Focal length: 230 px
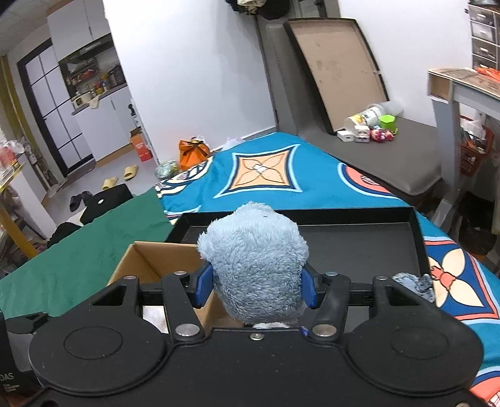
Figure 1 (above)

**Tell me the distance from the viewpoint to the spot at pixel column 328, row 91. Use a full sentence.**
From the lens, the spot at pixel column 328, row 91 is about 25.4 inches away.

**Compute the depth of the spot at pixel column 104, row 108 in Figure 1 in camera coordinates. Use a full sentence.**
Seen from the camera, the spot at pixel column 104, row 108 in Figure 1 lies at a depth of 75.7 inches.

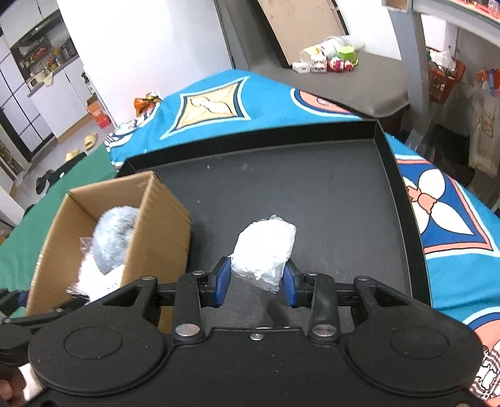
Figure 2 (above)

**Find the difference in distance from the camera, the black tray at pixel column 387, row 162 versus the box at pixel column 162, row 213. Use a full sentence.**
Along the optical axis, the black tray at pixel column 387, row 162 is offset behind the box at pixel column 162, row 213 by 1.9 inches.

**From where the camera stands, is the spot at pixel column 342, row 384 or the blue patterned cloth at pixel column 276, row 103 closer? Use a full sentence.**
Of the spot at pixel column 342, row 384 and the blue patterned cloth at pixel column 276, row 103, the lower depth value goes to the spot at pixel column 342, row 384.

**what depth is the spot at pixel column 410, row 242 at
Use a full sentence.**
In this image, the depth of the spot at pixel column 410, row 242 is roughly 7.5 inches.

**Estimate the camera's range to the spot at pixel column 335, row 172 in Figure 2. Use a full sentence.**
The camera is separated from the spot at pixel column 335, row 172 in Figure 2 by 10.6 inches.

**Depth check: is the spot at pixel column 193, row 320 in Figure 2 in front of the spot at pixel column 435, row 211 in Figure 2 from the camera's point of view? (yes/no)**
Yes.

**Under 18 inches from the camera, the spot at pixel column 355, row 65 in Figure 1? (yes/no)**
No.

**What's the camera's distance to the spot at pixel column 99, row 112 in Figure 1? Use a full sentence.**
The camera depth at the spot at pixel column 99, row 112 in Figure 1 is 75.5 inches.

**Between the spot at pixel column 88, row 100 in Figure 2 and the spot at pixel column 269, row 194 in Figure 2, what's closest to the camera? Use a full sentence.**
Between the spot at pixel column 88, row 100 in Figure 2 and the spot at pixel column 269, row 194 in Figure 2, the one that comes first in depth is the spot at pixel column 269, row 194 in Figure 2.

